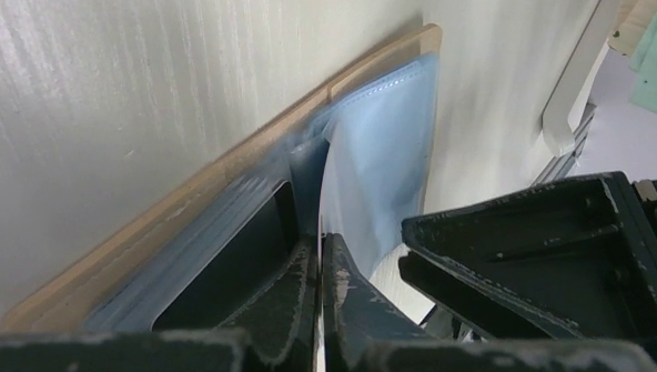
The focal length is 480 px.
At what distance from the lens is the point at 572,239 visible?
0.605 ft

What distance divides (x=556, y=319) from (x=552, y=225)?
3.9cm

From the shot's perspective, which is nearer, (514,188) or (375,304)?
(375,304)

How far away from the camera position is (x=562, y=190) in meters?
0.191

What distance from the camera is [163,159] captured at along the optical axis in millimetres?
109

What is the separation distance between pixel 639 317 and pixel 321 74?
137mm

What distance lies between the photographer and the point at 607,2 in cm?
41.5

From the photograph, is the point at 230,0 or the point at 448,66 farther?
the point at 448,66

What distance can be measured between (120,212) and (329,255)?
1.91 inches

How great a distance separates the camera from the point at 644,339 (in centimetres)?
16.3

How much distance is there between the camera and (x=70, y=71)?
85 mm

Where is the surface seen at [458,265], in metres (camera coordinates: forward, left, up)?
(0.191, -0.052, -0.032)

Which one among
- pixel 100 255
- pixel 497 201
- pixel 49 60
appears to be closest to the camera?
pixel 49 60

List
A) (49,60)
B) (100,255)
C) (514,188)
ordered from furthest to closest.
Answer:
(514,188) → (100,255) → (49,60)

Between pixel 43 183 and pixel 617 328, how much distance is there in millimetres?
182

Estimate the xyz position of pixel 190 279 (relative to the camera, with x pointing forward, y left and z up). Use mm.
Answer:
(108, 31, -21)

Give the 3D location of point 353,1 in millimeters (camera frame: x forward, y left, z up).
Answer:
(142, -7, 55)

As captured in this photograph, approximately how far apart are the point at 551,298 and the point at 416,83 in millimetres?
94

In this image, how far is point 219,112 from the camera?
117 millimetres

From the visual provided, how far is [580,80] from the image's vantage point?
15.54 inches

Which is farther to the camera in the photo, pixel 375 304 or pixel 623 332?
pixel 623 332

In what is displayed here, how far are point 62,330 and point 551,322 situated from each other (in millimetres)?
153

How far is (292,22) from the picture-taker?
12.5 cm
